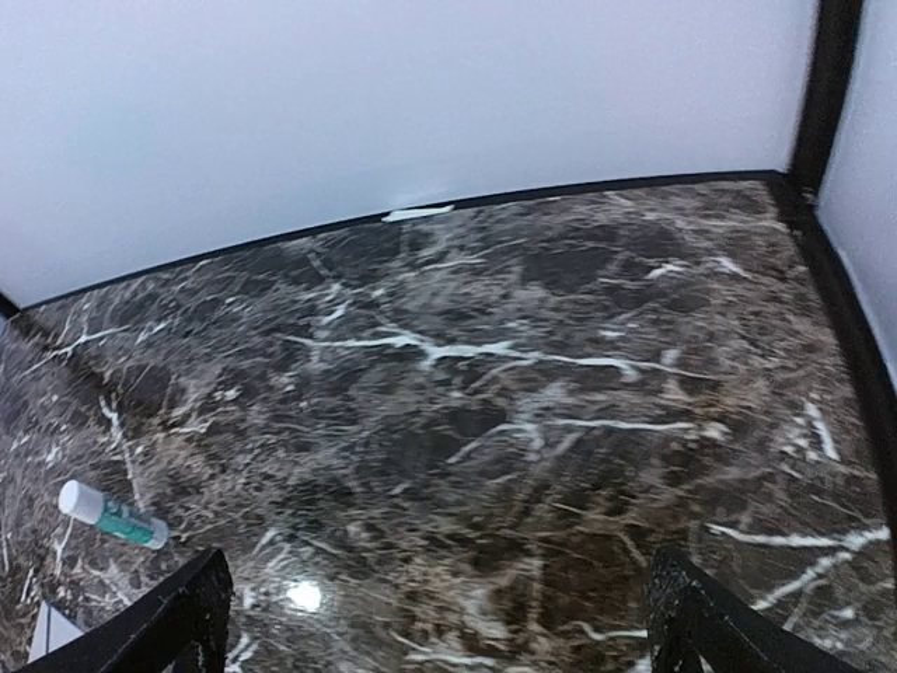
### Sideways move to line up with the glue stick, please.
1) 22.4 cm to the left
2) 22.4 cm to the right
1) 22.4 cm to the left

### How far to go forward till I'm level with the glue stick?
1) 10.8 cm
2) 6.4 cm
1) 10.8 cm

